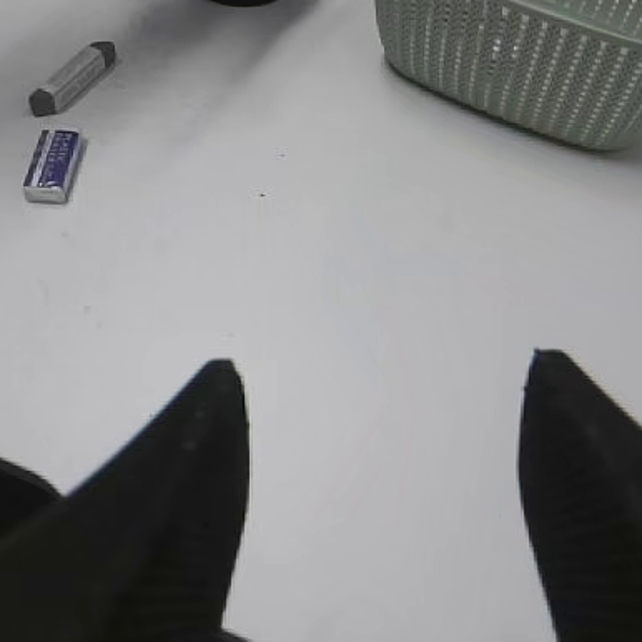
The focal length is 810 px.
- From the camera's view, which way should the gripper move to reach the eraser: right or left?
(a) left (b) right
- a
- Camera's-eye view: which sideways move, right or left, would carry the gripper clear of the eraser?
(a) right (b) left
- a
